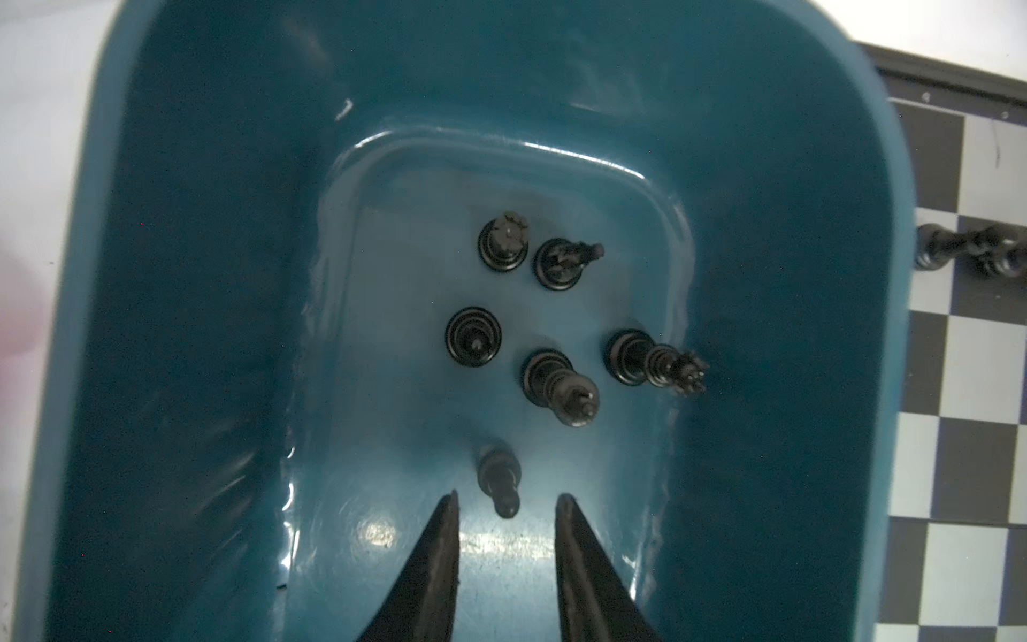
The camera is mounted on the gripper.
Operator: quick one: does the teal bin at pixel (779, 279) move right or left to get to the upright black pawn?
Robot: left
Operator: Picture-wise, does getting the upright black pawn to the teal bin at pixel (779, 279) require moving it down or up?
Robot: up
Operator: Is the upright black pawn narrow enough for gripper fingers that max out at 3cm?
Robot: yes
